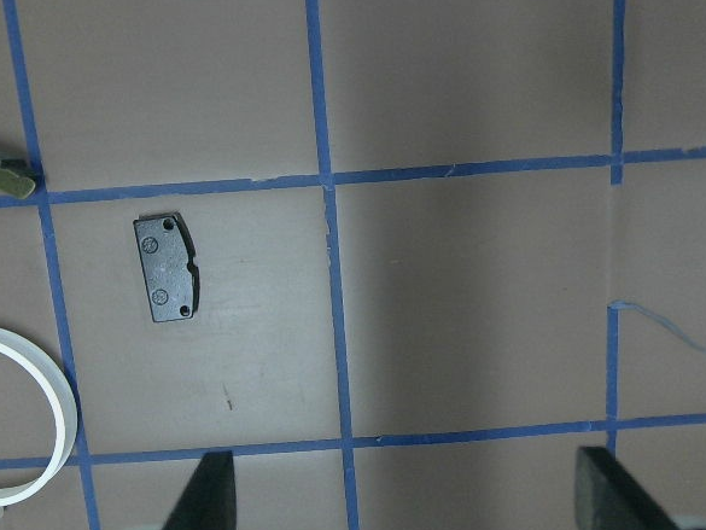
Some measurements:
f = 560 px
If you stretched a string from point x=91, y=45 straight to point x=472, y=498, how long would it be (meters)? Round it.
0.51 meters

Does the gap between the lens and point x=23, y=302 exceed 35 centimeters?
yes

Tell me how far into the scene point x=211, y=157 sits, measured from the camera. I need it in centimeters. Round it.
46 centimeters

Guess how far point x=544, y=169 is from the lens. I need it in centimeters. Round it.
47 centimeters

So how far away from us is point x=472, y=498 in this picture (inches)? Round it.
21 inches

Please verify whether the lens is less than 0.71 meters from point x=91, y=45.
yes

